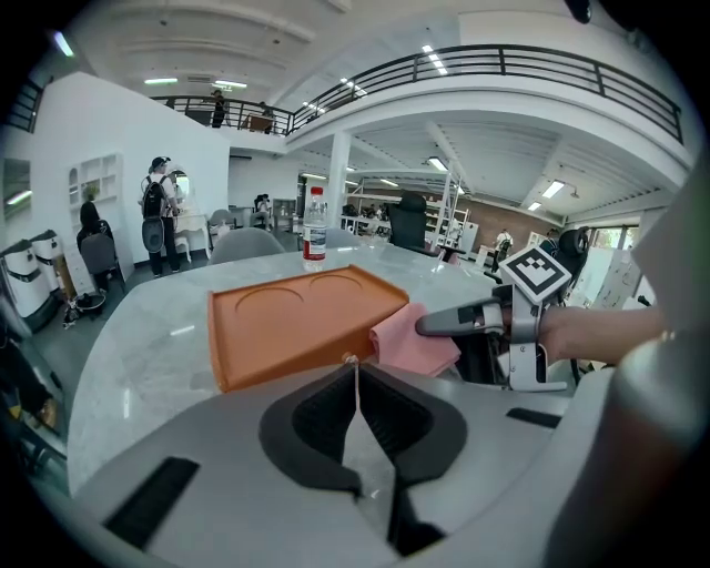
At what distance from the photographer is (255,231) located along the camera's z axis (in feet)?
2.219

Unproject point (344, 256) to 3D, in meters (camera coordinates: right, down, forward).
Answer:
(-0.040, -0.102, 0.643)

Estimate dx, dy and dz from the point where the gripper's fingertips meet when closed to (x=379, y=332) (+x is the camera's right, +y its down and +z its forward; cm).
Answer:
(2.2, 0.7, 8.8)

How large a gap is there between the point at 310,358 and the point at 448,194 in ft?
7.588

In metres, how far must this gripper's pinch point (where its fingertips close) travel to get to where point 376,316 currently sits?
0.095

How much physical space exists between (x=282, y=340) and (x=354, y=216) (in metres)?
3.158

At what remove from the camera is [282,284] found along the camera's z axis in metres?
0.238

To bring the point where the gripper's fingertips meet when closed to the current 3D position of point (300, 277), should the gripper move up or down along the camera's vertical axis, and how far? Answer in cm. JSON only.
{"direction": "up", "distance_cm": 6.2}

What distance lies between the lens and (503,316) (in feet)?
0.494

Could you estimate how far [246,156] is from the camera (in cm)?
335.8

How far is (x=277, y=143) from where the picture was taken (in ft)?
11.111

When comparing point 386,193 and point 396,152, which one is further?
point 386,193

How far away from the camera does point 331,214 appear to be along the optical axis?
312.1 cm

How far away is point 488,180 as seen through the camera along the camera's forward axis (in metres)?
3.453

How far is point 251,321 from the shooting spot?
0.162m

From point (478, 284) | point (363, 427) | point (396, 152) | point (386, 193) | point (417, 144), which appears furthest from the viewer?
point (386, 193)

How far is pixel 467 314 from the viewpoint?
168 millimetres

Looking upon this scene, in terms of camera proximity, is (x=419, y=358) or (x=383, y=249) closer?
(x=419, y=358)

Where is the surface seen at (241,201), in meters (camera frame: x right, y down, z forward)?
(-3.075, -2.220, 3.774)

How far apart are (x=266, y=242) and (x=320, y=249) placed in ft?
1.297

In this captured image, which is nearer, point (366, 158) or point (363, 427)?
point (363, 427)

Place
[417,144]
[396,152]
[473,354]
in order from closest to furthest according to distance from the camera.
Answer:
[473,354]
[417,144]
[396,152]

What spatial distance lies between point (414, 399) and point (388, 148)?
4.664m

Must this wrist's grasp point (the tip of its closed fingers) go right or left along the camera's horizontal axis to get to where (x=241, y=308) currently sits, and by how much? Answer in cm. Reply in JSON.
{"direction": "left", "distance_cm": 14.2}

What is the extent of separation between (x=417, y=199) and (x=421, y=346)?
4.761ft

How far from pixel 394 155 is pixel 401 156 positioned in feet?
0.584

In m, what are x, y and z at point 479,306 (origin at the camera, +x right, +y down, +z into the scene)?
(0.143, 0.027, 0.165)
